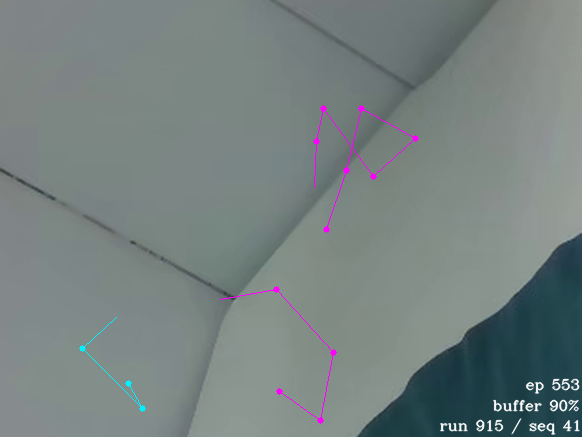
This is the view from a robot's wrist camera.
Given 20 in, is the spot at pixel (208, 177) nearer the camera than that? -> No
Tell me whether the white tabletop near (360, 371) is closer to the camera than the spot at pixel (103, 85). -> Yes
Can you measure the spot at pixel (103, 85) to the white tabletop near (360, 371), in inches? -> Approx. 18.7 in
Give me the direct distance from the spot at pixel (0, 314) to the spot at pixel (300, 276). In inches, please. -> Approx. 12.7 in
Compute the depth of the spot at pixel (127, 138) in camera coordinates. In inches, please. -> Approx. 47.1 in
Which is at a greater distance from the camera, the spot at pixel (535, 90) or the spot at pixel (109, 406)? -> The spot at pixel (109, 406)
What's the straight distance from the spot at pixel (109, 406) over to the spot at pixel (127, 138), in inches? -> Approx. 11.4 in
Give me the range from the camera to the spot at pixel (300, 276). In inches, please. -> Approx. 44.9 in
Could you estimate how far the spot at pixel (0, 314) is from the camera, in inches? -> Approx. 46.0 in
